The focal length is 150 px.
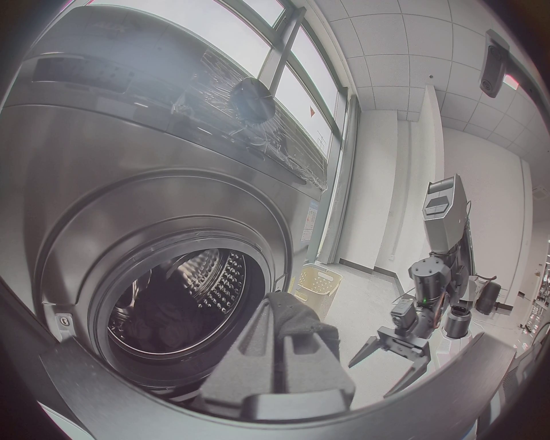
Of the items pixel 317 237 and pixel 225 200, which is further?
pixel 317 237

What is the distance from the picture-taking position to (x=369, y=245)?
6.673ft

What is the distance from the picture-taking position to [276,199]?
243 millimetres

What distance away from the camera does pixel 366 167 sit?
2063 millimetres

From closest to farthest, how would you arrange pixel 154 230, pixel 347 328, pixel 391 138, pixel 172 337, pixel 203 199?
1. pixel 154 230
2. pixel 203 199
3. pixel 172 337
4. pixel 347 328
5. pixel 391 138

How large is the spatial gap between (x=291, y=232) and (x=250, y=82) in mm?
266

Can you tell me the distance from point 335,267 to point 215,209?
2271 mm

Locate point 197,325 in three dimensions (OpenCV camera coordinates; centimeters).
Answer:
(-20.1, 27.8, 31.3)

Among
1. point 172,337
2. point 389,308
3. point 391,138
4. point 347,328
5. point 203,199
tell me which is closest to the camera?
point 203,199

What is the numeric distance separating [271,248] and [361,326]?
1105 mm

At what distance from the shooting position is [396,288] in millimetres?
1596

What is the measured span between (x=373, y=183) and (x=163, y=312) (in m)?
2.608

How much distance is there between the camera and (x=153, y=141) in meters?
0.095

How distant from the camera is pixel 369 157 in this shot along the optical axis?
2041 mm

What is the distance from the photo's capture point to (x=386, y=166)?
189.4cm

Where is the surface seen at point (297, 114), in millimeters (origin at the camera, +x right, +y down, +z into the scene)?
(224, -1032, 1260)

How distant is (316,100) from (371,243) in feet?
6.885

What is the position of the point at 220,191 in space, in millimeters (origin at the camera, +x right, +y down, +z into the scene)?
(-63, -33, 166)

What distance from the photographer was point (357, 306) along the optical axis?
1105 millimetres

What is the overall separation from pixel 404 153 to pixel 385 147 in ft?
1.217

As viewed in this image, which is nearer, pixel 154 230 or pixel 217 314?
pixel 154 230

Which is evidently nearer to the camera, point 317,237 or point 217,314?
point 217,314

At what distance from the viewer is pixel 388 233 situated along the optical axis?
2.018m
